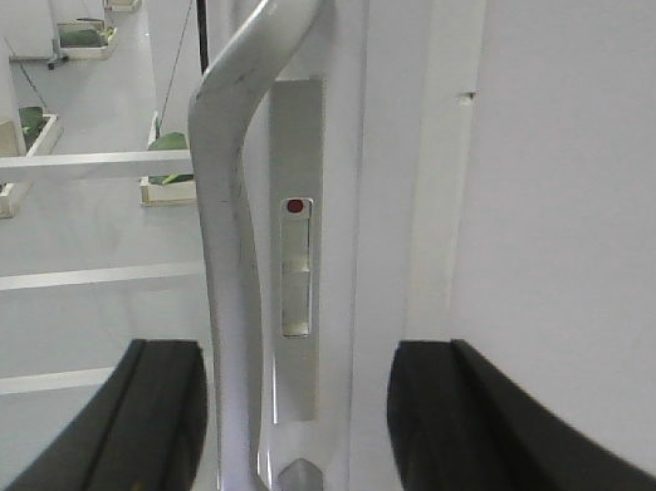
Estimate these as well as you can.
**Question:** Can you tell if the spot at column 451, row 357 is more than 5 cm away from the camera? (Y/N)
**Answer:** Y

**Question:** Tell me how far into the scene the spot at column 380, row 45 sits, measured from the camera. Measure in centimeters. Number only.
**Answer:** 28.9

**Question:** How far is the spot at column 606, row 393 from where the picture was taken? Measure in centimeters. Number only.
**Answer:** 40.6

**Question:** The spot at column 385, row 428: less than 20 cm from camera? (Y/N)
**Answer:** N

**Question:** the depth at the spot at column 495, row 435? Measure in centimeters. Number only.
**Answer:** 8.8

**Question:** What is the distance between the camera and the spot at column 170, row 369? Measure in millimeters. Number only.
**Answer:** 97

